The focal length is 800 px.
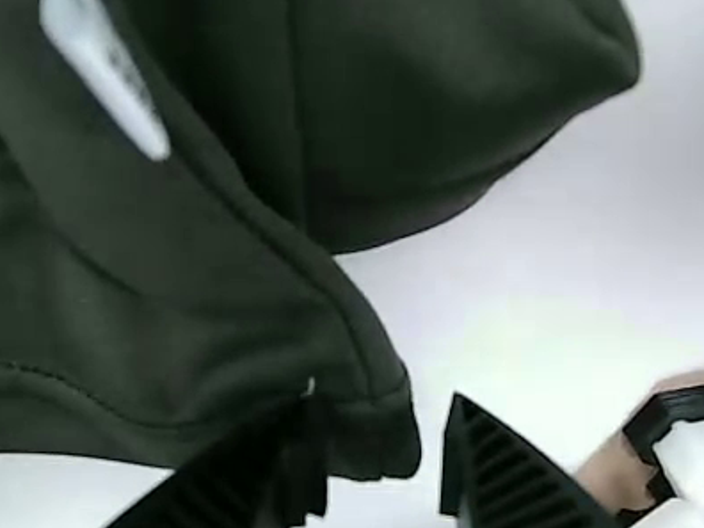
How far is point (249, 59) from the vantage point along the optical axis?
0.341 feet

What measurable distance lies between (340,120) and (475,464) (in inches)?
2.06

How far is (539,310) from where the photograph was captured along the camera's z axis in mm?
170

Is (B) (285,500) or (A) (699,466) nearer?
(B) (285,500)

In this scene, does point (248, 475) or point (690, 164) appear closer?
point (248, 475)

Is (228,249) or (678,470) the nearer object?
(228,249)

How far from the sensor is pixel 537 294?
16.7cm

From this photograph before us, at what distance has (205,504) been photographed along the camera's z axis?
103mm

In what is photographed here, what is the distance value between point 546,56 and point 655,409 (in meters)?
0.126

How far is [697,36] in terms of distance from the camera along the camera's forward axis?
142 millimetres

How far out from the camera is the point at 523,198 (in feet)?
0.501

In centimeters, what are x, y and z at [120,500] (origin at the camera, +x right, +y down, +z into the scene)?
(-5.0, 5.1, 17.2)

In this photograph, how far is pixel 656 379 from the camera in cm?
19.1

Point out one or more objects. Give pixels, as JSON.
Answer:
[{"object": "white label", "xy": [102, 43]}]

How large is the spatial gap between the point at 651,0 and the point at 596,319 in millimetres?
68

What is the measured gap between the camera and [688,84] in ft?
0.482

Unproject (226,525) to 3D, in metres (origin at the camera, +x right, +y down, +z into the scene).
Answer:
(-0.016, 0.033, 0.100)

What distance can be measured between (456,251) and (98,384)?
70mm
